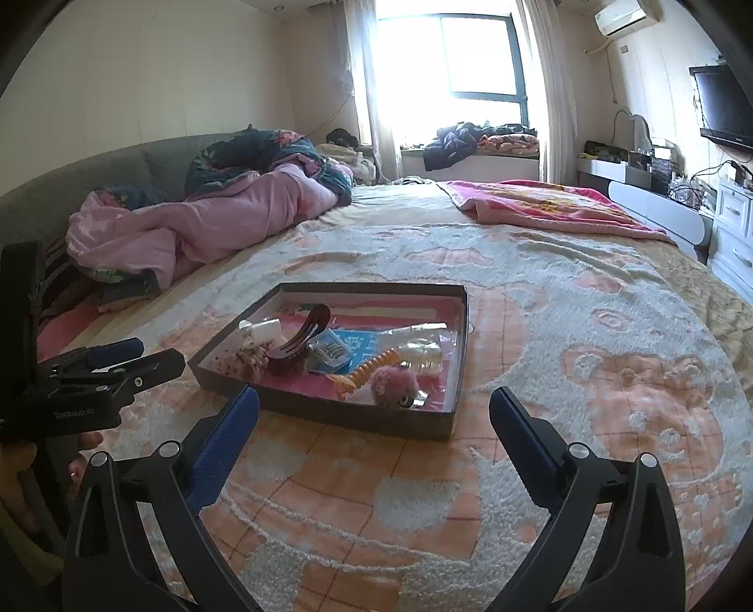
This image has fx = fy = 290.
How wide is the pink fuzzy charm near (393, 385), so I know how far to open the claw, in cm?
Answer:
Best guess: 3.8 centimetres.
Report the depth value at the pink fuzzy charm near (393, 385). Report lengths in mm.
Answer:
It's about 221 millimetres away.
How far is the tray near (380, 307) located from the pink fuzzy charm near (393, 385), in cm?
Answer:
About 21.3 centimetres.
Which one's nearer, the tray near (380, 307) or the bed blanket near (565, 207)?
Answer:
It's the tray.
